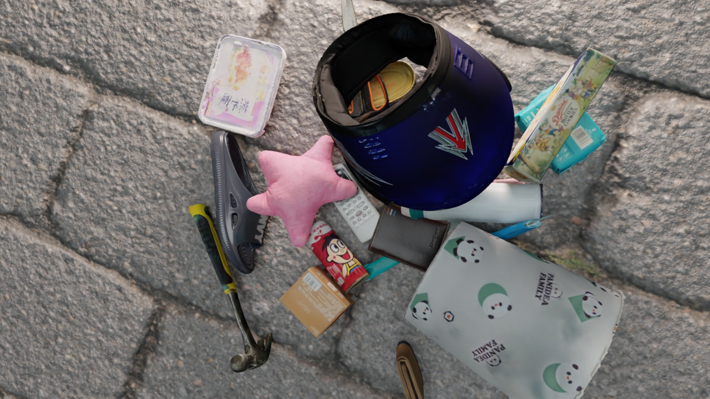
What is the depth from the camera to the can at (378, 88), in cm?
91.1
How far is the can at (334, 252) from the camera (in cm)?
90.9
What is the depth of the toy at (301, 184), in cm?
89.6
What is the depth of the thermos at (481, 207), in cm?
83.3
